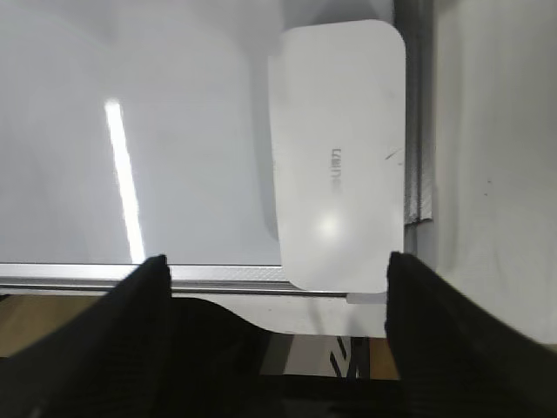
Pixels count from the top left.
the eraser at [339, 157] sideways correction	3.1 centimetres right
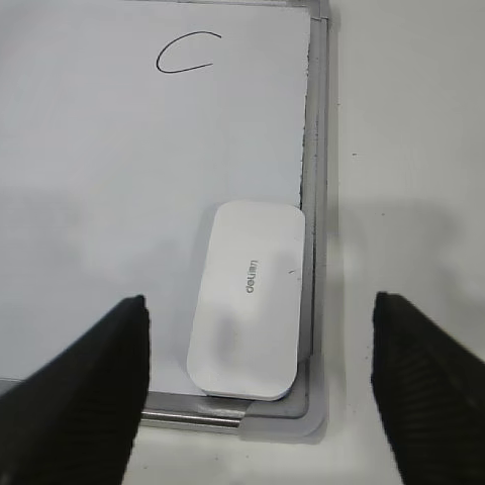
the blackboard at [91, 151] sideways correction	13.3 centimetres left
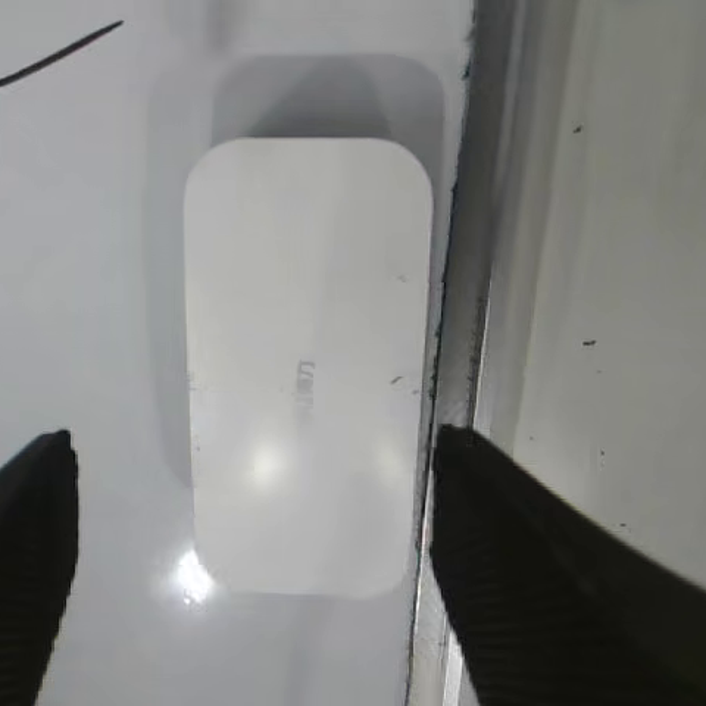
the eraser at [309, 361] sideways correction	1.7 centimetres right
